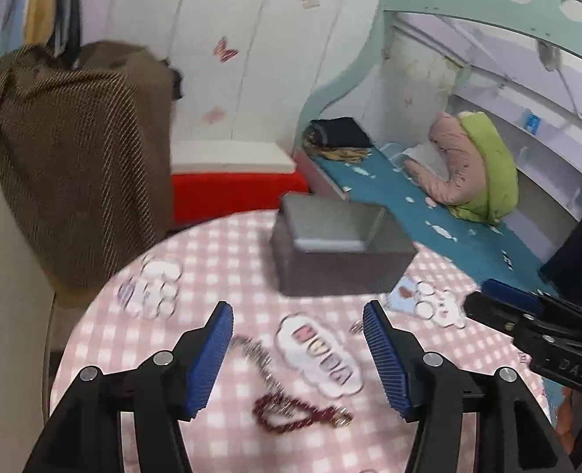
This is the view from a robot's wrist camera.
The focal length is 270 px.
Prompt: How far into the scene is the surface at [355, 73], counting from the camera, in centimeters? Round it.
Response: 137 centimeters or so.

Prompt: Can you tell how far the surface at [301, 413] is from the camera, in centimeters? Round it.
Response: 19 centimeters from the camera.

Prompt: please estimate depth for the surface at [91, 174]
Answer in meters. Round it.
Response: I'd estimate 0.53 meters.

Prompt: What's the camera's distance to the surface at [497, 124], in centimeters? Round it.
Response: That's 136 centimeters.

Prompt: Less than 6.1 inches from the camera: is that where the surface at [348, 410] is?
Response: no

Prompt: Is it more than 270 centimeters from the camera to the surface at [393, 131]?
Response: no

